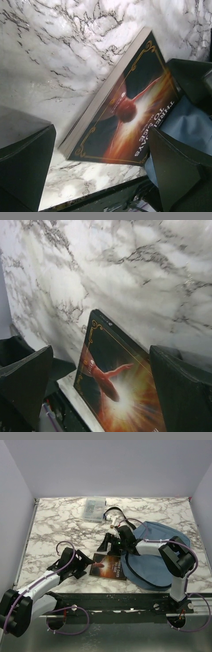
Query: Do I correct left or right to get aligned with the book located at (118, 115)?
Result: right
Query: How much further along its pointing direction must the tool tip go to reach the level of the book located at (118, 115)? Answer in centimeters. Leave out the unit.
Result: 4
